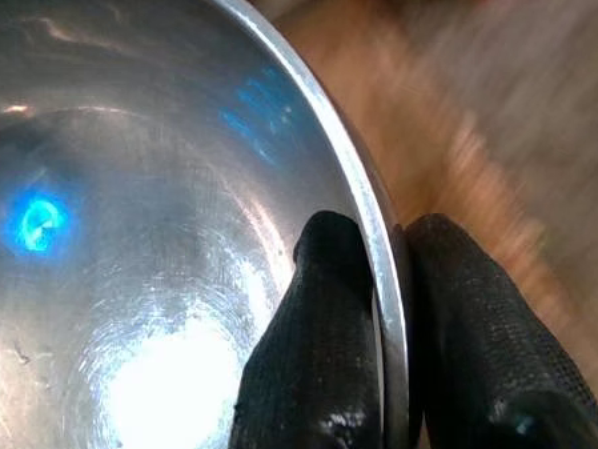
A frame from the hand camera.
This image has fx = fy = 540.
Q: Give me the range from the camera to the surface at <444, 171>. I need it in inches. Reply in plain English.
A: The z-distance from the camera to the surface at <444, 171> is 8.7 inches.
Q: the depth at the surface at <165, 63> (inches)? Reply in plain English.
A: In this image, the depth of the surface at <165, 63> is roughly 4.7 inches.
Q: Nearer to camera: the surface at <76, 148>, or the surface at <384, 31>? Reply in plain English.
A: Looking at the surface at <76, 148> and the surface at <384, 31>, what sits nearer the lens is the surface at <76, 148>.
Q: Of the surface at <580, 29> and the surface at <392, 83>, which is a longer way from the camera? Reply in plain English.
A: In this photo, of the surface at <580, 29> and the surface at <392, 83>, the more distant one is the surface at <392, 83>.
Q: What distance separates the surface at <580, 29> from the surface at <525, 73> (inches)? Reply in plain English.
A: The Euclidean distance from the surface at <580, 29> to the surface at <525, 73> measures 1.3 inches.
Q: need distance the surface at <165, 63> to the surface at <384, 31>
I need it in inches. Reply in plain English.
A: Going straight from the surface at <165, 63> to the surface at <384, 31> covers 9.3 inches.
